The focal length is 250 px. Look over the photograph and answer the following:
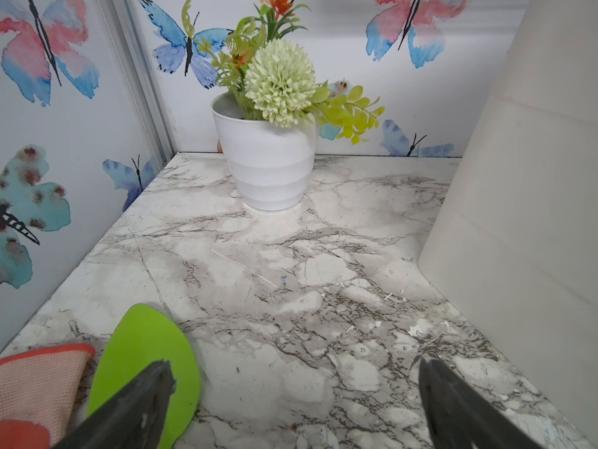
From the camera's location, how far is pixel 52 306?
0.737 feet

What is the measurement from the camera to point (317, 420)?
0.167 meters

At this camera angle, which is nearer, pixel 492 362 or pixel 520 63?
pixel 520 63

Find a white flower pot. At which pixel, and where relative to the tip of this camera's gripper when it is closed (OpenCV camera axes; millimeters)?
[267, 167], offset (-31, -111, 183)

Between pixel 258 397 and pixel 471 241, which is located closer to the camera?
pixel 258 397

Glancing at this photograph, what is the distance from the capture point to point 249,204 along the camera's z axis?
0.334 m

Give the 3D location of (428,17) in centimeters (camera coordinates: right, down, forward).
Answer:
(18.4, -27.9, 37.5)

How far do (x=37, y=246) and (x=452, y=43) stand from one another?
0.612 meters

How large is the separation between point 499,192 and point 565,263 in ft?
0.169

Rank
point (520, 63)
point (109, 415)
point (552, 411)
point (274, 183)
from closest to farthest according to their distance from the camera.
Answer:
point (109, 415), point (520, 63), point (552, 411), point (274, 183)

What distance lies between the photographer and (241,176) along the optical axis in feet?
0.982

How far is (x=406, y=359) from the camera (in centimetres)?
19.8

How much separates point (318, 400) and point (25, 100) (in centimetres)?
40.8

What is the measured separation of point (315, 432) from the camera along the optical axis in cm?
16.3

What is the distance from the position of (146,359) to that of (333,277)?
171 mm

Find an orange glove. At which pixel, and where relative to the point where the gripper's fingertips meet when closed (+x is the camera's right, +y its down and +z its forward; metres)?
(31,384), offset (-0.181, 0.051, 0.070)

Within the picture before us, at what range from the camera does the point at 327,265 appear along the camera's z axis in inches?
10.44

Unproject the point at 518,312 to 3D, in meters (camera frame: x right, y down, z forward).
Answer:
(0.155, 0.058, 0.183)

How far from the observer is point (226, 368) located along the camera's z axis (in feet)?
0.621
